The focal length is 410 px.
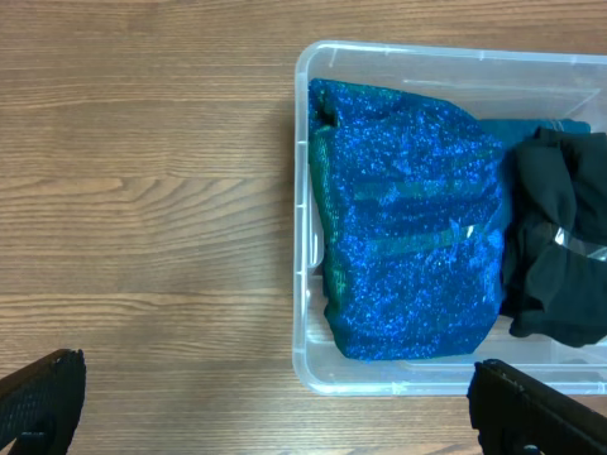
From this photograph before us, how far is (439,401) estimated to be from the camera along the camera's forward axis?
0.44 meters

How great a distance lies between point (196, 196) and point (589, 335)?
0.40 m

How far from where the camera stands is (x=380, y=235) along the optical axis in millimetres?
329

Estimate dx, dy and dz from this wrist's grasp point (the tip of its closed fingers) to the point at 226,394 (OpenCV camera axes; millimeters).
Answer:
(-73, 138, 321)

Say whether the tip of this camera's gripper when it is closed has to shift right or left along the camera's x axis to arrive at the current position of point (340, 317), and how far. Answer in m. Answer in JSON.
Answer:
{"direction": "right", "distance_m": 0.036}

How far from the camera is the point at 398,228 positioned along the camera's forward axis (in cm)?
33.4

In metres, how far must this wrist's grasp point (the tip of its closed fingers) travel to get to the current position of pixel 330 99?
0.28

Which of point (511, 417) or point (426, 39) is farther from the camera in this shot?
point (426, 39)

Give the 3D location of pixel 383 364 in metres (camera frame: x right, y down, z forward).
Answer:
(0.069, 0.119, 0.359)

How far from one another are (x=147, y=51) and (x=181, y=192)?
170 mm

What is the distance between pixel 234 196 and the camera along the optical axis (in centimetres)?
44.5

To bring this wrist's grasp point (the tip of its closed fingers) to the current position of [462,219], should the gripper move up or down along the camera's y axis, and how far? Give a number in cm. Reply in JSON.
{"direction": "up", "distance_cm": 4.1}

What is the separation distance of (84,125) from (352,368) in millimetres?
373

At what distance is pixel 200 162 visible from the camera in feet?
1.46

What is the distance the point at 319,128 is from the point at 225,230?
0.17 meters

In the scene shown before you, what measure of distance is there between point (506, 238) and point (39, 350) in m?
0.47

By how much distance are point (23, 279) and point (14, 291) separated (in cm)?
1.4

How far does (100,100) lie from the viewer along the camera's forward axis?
1.448ft

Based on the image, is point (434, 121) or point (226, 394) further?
point (226, 394)

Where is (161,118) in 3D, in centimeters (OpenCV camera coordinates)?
(-15.8, -12.1, 44.7)

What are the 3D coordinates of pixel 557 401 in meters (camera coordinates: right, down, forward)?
(0.044, 0.030, 0.074)

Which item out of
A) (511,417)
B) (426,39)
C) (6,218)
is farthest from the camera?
(426,39)

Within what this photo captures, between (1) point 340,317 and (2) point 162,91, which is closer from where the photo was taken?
(1) point 340,317

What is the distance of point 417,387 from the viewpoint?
1.008 ft

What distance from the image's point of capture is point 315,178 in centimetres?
32.3

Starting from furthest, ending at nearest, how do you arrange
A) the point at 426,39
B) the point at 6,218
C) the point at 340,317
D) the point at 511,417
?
the point at 426,39 → the point at 6,218 → the point at 340,317 → the point at 511,417

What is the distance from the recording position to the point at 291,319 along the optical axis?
433 millimetres
